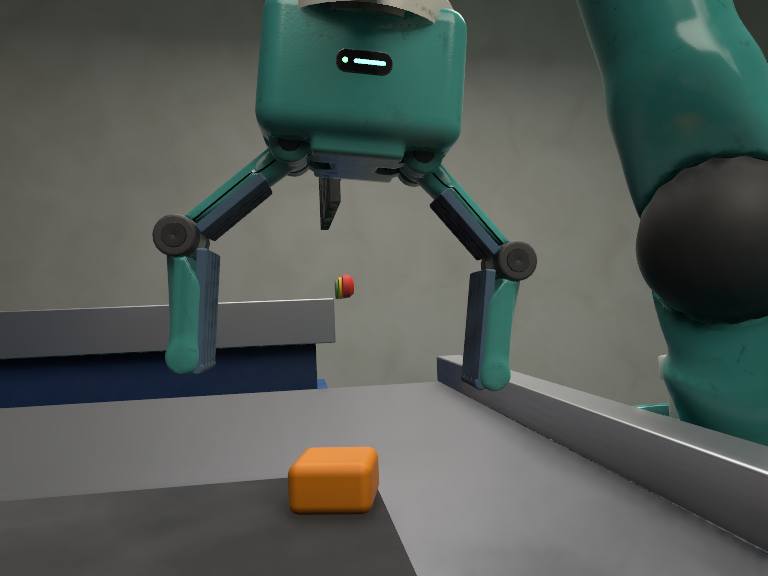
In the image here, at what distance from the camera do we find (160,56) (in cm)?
379.1

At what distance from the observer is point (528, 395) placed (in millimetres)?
353

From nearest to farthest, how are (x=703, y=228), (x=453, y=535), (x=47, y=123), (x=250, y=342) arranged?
1. (x=453, y=535)
2. (x=703, y=228)
3. (x=250, y=342)
4. (x=47, y=123)

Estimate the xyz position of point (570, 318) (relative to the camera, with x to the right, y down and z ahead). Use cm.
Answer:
(130.4, 21.3, 414.7)

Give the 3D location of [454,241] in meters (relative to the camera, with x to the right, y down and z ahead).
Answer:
(0.480, -0.317, 4.040)

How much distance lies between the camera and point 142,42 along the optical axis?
3.78 meters

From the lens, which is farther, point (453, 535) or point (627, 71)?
point (627, 71)

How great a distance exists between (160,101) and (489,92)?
7.178 ft

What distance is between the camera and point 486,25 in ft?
13.52

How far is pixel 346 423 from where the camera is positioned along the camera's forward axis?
39.6 centimetres

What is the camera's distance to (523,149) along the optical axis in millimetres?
4134

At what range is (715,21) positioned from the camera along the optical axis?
367mm

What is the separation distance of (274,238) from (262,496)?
371.3 centimetres

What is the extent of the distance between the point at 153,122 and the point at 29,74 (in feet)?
2.57

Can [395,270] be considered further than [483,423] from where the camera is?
Yes

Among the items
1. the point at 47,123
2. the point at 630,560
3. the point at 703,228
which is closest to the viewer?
the point at 630,560

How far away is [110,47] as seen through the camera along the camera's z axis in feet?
12.29

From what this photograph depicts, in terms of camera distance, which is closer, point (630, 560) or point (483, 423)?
point (630, 560)

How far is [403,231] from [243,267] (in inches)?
42.50

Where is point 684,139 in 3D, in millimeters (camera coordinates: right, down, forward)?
(194, -96, 382)

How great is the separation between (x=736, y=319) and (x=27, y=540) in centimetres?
39.0

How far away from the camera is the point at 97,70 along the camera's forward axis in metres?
3.73

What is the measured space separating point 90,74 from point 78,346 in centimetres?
347.9
